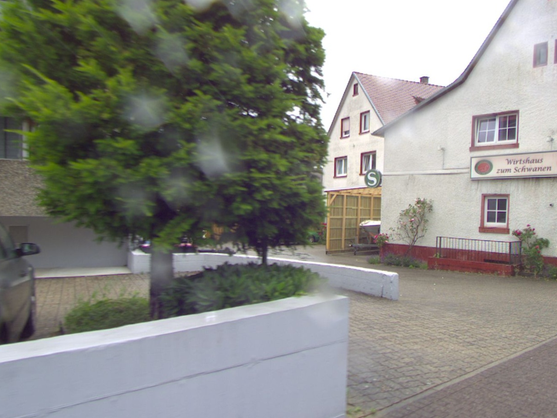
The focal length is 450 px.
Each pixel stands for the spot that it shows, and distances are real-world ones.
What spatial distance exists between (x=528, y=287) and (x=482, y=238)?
4692mm

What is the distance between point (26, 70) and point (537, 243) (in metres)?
15.8

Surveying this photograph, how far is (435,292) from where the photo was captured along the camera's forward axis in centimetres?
1020

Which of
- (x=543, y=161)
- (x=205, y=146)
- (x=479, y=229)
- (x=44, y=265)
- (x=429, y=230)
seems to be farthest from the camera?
(x=429, y=230)

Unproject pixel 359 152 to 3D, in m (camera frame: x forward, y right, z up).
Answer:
(29.70, 5.31, 3.52)

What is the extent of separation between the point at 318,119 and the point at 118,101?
6.44 ft

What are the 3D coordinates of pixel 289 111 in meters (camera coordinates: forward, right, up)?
(3.38, 0.08, 0.70)

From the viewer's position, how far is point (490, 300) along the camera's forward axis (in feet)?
28.6

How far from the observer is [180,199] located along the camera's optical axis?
9.60 ft

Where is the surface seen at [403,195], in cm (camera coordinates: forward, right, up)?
(1849, 506, 50)

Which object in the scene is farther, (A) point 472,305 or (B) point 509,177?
(B) point 509,177

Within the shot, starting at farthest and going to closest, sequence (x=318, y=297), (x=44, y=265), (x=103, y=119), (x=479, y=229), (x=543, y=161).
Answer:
(x=479, y=229)
(x=543, y=161)
(x=318, y=297)
(x=103, y=119)
(x=44, y=265)

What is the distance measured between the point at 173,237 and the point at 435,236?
51.8 feet

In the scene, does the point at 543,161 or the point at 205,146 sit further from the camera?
the point at 543,161

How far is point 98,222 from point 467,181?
15910 mm

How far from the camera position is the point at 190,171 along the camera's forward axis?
297 cm

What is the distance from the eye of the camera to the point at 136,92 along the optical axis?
270 centimetres

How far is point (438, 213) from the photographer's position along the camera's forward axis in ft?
56.9

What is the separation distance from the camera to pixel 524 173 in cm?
1500

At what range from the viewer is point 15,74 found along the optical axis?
2.97 meters

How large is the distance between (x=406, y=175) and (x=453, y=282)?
6.63 meters

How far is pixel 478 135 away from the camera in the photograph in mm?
16508

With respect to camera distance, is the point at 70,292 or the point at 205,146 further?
the point at 70,292
